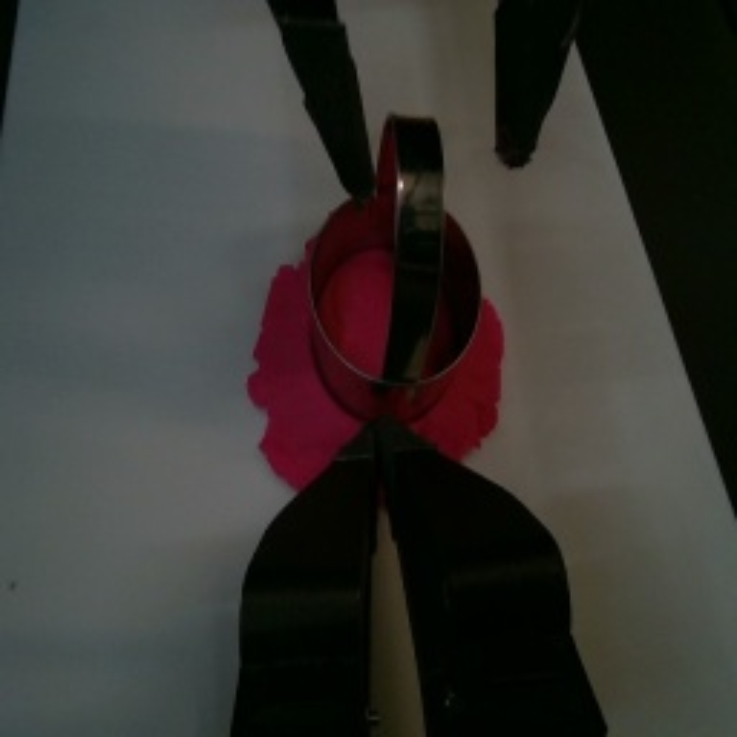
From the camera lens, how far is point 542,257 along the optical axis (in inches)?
8.15

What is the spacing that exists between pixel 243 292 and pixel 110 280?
0.054 metres

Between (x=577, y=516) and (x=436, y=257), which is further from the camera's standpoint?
(x=577, y=516)

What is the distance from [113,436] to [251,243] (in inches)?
3.14

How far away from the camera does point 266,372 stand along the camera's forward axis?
0.174 meters

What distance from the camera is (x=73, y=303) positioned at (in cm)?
17.9

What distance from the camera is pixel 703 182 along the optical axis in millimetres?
227

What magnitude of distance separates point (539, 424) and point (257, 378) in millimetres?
115

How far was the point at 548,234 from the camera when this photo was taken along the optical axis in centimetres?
21.1

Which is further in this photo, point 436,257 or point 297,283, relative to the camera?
point 297,283

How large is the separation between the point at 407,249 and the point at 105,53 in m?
0.189

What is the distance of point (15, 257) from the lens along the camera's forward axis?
0.598 feet

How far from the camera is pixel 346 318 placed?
0.171m

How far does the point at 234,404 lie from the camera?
6.87 inches

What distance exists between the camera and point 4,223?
186 mm

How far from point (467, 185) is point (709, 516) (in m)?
0.148

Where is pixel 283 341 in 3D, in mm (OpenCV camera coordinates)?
(-35, -10, 178)

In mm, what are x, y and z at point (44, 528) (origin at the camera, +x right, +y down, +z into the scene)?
(-115, 41, 156)

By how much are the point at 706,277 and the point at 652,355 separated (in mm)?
46

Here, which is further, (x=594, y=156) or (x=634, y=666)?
(x=594, y=156)

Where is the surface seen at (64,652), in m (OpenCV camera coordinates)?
(-0.101, 0.069, 0.147)
